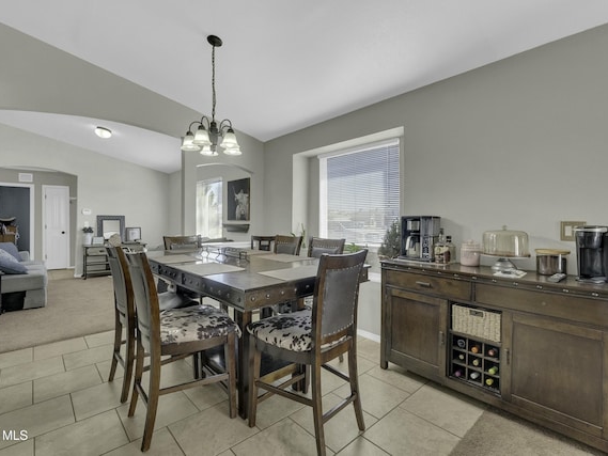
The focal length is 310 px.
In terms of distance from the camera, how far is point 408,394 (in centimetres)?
222

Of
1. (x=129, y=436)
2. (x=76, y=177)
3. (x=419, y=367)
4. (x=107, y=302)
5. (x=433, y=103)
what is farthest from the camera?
(x=76, y=177)

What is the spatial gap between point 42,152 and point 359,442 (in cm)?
740

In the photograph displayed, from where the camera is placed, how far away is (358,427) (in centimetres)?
183

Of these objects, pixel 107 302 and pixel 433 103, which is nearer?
pixel 433 103

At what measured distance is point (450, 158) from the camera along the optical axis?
269 cm

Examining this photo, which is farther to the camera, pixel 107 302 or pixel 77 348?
pixel 107 302

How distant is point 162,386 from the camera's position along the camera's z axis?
227 centimetres

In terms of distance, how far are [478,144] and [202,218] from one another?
238 inches

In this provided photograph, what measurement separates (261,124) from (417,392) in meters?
3.50

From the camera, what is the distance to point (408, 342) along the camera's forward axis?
7.95ft

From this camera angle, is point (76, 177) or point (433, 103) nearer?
point (433, 103)

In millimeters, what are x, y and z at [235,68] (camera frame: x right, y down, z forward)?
(-668, -1546, 2980)

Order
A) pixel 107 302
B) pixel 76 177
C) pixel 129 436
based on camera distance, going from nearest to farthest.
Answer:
1. pixel 129 436
2. pixel 107 302
3. pixel 76 177

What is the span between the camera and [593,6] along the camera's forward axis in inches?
73.7

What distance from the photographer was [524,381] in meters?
1.89

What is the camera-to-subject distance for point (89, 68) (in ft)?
10.8

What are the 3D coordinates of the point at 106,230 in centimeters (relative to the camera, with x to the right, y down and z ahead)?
(-456, 5, 698)

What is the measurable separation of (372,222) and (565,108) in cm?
198

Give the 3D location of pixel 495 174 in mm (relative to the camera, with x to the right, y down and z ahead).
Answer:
(1482, -416, 2442)

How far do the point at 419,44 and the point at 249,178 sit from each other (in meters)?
3.55

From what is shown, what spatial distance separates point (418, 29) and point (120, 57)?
9.40 ft

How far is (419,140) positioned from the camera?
9.51 feet
